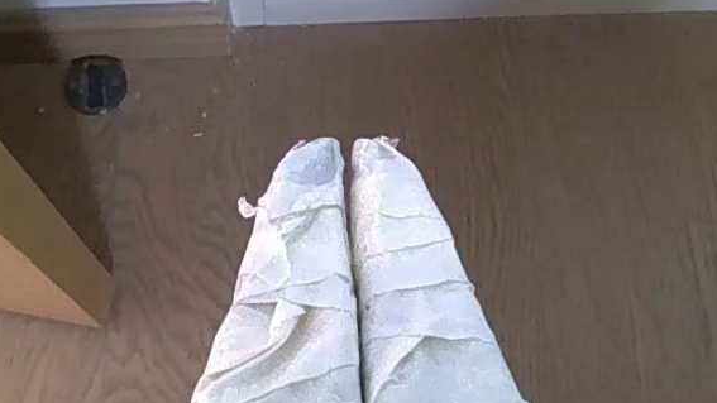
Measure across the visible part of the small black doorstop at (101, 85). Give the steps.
True span: about 6.4 cm
Opposite edges: (63, 85), (128, 85)
Apparent span = 128 - 63 = 65 px
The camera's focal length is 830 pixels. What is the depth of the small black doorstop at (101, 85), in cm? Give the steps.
Depth = focal length * true span / apparent span = 830 * 6.4 / 65 = 81.7 cm
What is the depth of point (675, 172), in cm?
77.7
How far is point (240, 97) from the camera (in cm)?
82.0
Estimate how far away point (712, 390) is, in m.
0.709
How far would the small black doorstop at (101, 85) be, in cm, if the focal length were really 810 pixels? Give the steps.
Depth = focal length * true span / apparent span = 810 * 6.4 / 65 = 79.8 cm
